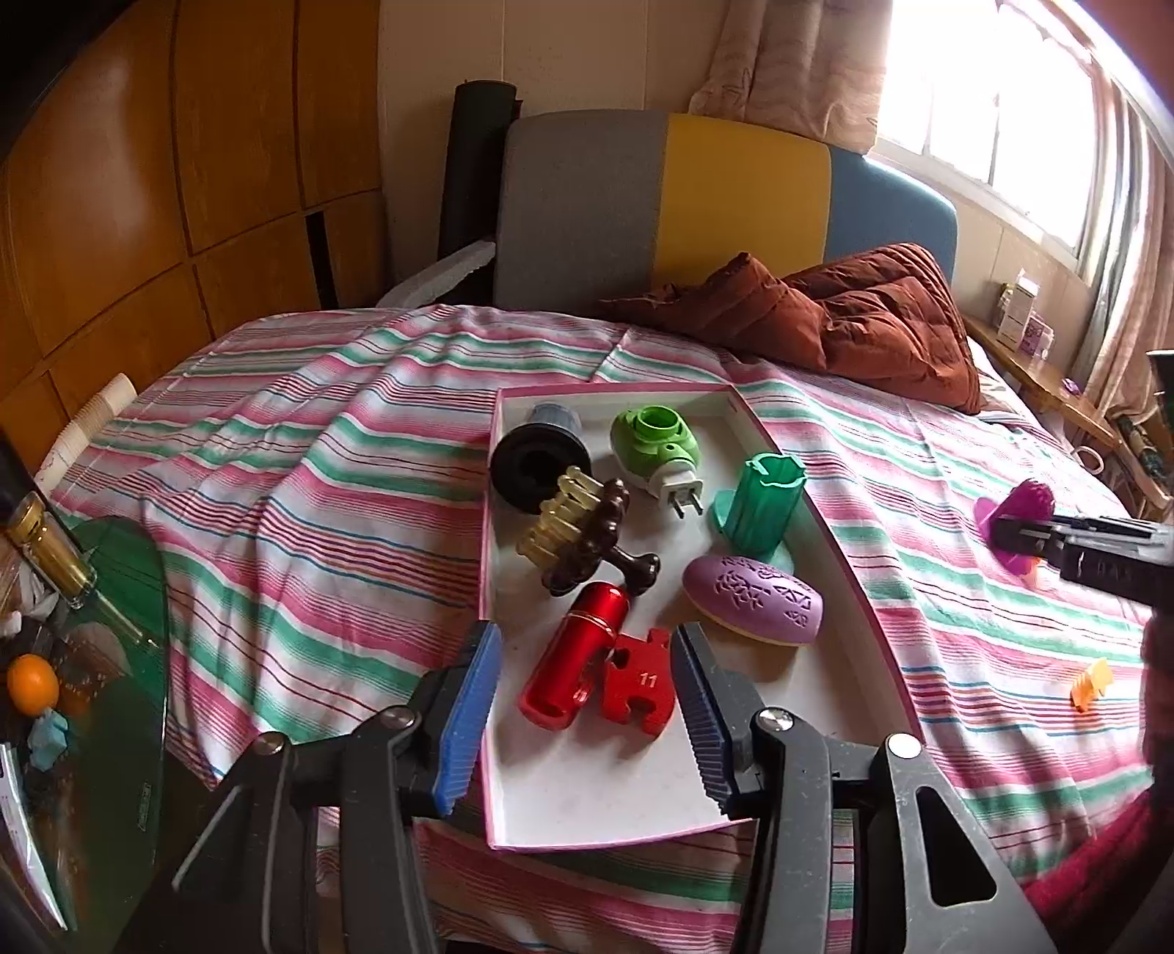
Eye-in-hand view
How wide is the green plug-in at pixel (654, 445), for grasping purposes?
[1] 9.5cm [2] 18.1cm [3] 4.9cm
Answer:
3
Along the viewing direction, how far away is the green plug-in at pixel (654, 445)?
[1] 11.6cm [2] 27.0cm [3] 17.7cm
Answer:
2
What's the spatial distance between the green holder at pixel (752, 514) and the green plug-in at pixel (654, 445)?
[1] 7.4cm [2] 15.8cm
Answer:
1
